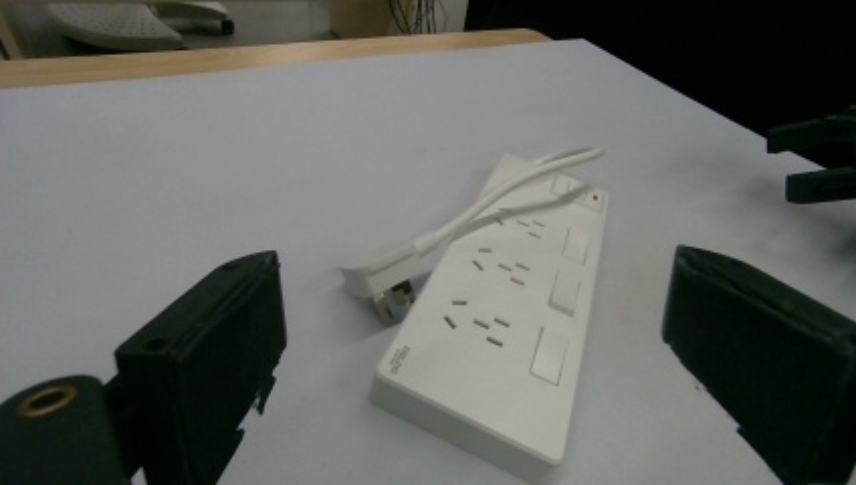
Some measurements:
<question>Can I get the width of the power strip at (x=477, y=372), in inches? Digits only.</question>
<answer>3.2</answer>
<question>Report the depth value at the power strip at (x=477, y=372). Report lengths in inches. Digits only.</question>
<answer>7.7</answer>
